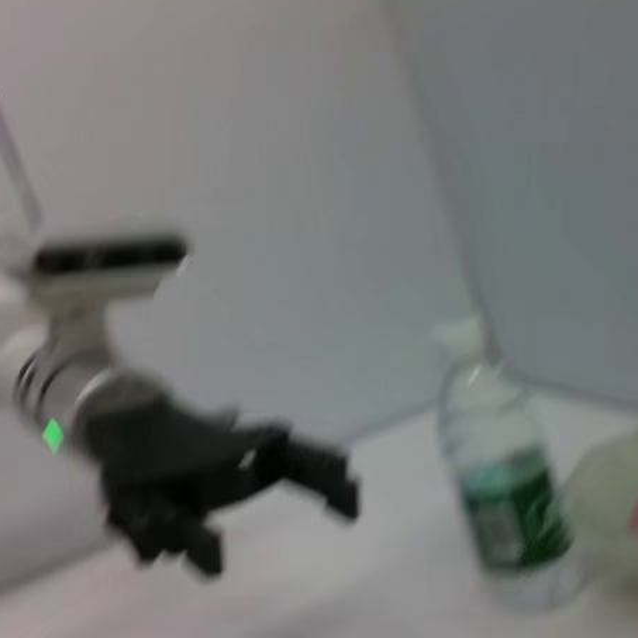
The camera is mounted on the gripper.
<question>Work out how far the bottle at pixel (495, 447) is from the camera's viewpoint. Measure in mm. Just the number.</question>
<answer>483</answer>
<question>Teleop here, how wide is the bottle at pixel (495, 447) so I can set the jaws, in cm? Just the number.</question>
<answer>5.5</answer>
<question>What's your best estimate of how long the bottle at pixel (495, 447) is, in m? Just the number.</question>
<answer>0.175</answer>
